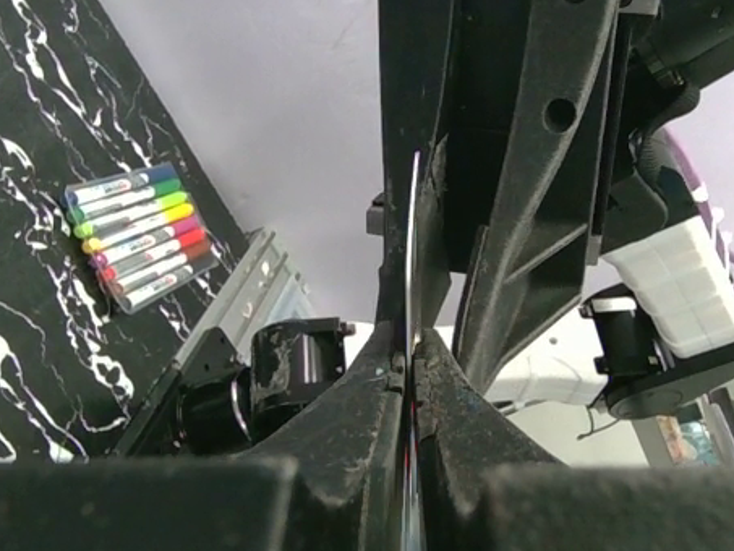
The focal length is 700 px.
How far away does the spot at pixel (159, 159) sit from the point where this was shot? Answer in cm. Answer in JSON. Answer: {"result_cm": 67}
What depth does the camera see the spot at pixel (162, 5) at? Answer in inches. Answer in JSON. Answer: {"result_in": 27}
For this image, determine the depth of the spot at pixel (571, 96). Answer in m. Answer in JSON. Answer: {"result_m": 0.17}
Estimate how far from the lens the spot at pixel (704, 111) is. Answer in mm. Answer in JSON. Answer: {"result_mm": 654}
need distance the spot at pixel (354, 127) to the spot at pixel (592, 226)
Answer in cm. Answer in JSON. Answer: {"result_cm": 54}
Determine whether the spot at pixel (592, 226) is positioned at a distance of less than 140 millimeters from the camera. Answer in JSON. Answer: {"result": false}
